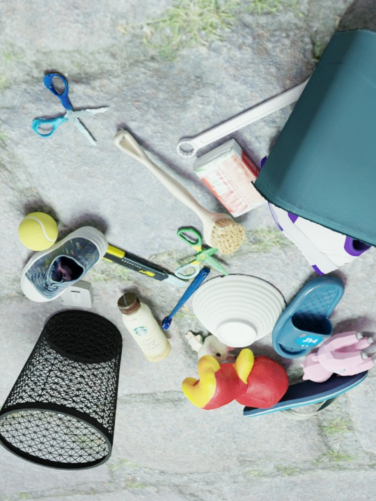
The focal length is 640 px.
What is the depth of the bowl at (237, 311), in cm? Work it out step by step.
Opposite edges: (190, 304), (285, 304)
True size across the line of sight ≈ 17.6 cm
Size in pixels = 285 - 190 = 95 px
Depth = focal length × true size / size in pixels = 640 × 17.6 / 95 = 118.6 cm
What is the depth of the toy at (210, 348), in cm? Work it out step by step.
Opposite edges: (187, 342), (231, 349)
True size across the line of sight ≈ 8.8 cm
Size in pixels = √((231 - 187)² + (349 - 342)²) = 45 px
Depth = focal length × true size / size in pixels = 640 × 8.8 / 45 = 125.2 cm
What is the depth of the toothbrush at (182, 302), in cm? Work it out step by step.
Opposite edges: (207, 267), (162, 328)
True size across the line of sight ≈ 14.3 cm
Size in pixels = √((207 - 162)² + (328 - 267)²) = 76 px
Depth = focal length × true size / size in pixels = 640 × 14.3 / 76 = 120.4 cm
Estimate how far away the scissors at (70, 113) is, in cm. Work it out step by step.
Opposite edges: (31, 125), (96, 142)
True size across the line of sight ≈ 9.9 cm
Size in pixels = √((96 - 31)² + (142 - 125)²) = 67 px
Depth = focal length × true size / size in pixels = 640 × 9.9 / 67 = 94.6 cm
